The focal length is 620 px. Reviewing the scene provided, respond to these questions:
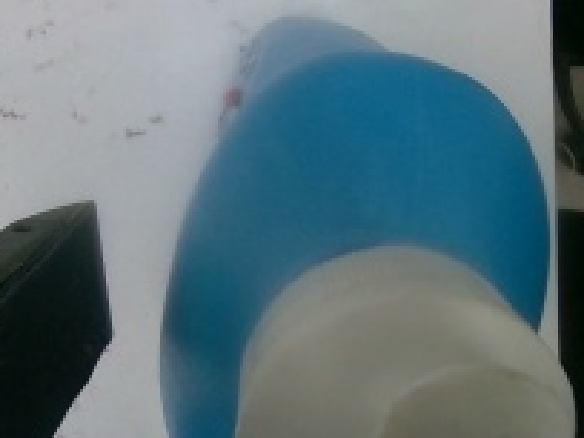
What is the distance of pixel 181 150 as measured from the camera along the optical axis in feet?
0.843

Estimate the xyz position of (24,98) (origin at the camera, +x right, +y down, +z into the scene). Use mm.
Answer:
(-104, -47, 245)

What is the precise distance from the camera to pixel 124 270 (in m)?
0.267

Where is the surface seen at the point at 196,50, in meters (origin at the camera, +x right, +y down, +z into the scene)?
(-0.038, -0.068, 0.248)

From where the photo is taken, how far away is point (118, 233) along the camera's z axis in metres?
0.263

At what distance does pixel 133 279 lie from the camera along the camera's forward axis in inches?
10.56

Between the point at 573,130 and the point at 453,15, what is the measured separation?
58.4 cm

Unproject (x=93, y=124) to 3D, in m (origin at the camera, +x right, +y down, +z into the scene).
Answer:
(-0.079, -0.038, 0.250)

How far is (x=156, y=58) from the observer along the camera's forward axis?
0.247m

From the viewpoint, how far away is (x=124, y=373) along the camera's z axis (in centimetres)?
27.8

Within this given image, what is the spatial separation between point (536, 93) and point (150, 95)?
16.5 centimetres

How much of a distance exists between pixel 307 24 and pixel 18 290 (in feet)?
0.634

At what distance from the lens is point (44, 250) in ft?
0.270

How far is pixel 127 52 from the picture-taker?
24.5 cm

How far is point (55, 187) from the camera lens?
0.837ft
